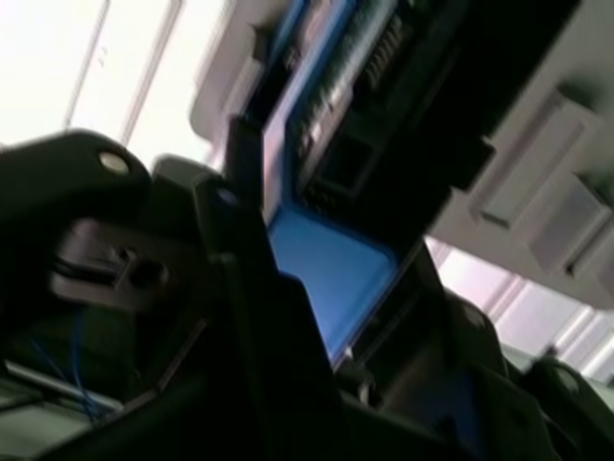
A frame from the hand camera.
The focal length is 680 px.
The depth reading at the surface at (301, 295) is 0.096 m.
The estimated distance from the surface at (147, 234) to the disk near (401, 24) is 0.049 m.
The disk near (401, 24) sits 0.101 m from the camera.
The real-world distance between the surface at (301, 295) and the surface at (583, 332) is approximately 0.264 m.
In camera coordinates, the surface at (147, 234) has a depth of 0.102 m.
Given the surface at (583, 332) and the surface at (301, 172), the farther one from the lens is the surface at (583, 332).
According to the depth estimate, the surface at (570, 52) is 0.247 m from the camera.
